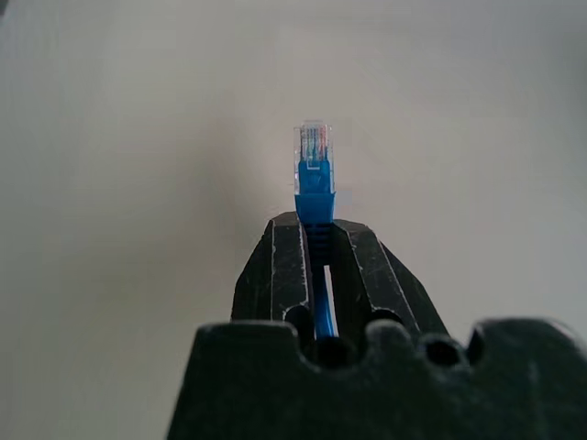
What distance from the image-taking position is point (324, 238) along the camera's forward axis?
0.350 feet

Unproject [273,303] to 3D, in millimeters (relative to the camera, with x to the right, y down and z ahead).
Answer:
(-2, 14, 63)

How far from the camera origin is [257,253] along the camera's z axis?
84 mm

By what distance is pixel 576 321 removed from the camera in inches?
4.48

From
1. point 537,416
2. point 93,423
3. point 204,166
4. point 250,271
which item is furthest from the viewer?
point 204,166

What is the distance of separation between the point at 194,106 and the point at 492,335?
124mm

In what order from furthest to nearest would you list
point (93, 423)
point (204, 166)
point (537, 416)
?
point (204, 166) → point (93, 423) → point (537, 416)

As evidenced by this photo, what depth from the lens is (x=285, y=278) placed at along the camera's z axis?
0.068m

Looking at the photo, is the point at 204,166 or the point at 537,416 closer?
the point at 537,416

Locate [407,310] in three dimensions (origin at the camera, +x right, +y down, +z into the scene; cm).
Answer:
(2.1, 1.6, 6.4)

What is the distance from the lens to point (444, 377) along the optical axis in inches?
2.07

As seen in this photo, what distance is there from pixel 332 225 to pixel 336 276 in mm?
17

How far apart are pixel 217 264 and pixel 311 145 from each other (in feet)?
0.146

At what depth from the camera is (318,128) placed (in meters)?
0.106

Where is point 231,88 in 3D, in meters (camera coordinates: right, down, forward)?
(-0.022, -0.053, 0.143)

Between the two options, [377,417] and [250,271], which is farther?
[250,271]

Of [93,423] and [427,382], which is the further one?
[93,423]

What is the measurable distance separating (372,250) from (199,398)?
0.046 m

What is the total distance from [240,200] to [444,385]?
0.083 meters

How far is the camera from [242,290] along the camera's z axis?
2.78 inches

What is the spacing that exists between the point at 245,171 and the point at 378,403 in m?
0.091

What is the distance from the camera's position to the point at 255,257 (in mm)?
82

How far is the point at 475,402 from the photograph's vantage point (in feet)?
0.159
